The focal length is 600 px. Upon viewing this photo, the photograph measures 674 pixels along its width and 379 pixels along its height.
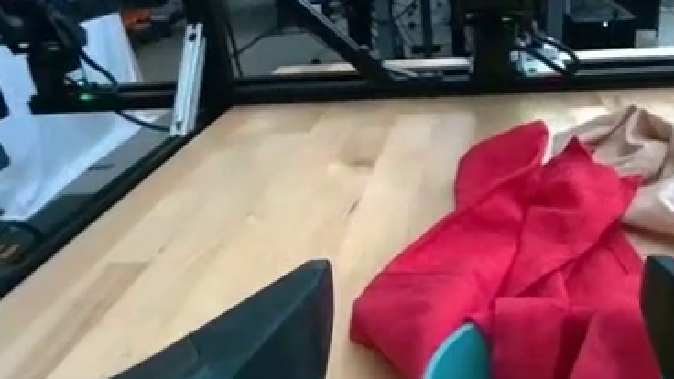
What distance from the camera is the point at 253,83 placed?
84.0 centimetres

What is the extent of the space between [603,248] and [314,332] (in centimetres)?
33.3

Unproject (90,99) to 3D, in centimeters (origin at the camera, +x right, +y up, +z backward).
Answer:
(-33.6, 12.4, -88.0)

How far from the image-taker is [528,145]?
18.09 inches

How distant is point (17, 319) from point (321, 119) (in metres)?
0.39

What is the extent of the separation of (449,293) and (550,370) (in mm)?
102

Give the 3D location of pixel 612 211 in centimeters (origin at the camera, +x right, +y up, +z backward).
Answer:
(19.1, -1.5, -39.1)

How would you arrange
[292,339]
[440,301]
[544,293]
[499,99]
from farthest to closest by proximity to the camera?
[499,99] → [544,293] → [440,301] → [292,339]

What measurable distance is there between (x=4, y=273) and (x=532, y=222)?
0.39 metres

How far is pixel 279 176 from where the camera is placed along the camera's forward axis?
0.58m

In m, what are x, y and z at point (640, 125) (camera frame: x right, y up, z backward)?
(0.257, 0.055, -0.475)

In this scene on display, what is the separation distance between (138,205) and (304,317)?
1.665 ft

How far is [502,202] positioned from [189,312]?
0.738ft

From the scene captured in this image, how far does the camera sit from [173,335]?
15.19 inches

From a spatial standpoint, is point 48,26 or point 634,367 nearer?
point 634,367

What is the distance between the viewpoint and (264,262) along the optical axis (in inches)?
17.50

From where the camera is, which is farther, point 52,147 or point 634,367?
point 52,147

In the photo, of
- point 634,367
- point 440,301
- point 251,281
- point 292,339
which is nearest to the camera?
point 292,339

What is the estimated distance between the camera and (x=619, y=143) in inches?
18.76

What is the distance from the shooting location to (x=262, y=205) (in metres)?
0.53

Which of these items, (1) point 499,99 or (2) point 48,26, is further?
(2) point 48,26

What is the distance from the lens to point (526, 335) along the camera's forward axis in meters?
0.21

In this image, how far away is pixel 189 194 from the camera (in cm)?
57.4
